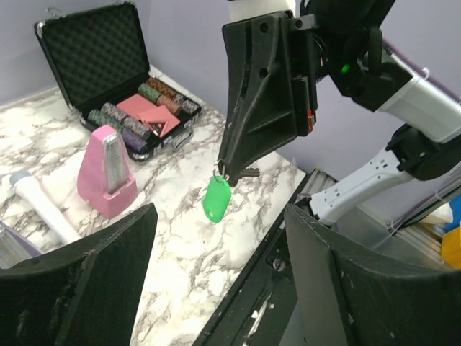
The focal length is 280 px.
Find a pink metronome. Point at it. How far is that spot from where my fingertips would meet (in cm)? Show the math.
Where the fingertips would meet: at (220, 212), depth: about 14.9 cm
Pink metronome: at (106, 183), depth: about 55.8 cm
Forward = object depth - fingertip depth = 55.8 - 14.9 = 40.9 cm
Right of the fingertips: about -24.4 cm
Down from the fingertips: about -0.5 cm
Straight-line distance = sqrt(forward^2 + right^2 + down^2) = sqrt(40.9^2 + (-24.4)^2 + (-0.5)^2) = 47.6 cm
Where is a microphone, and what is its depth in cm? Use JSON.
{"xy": [26, 187], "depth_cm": 55.9}
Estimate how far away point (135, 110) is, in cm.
80.5
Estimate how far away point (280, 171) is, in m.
0.883
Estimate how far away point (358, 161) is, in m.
0.838
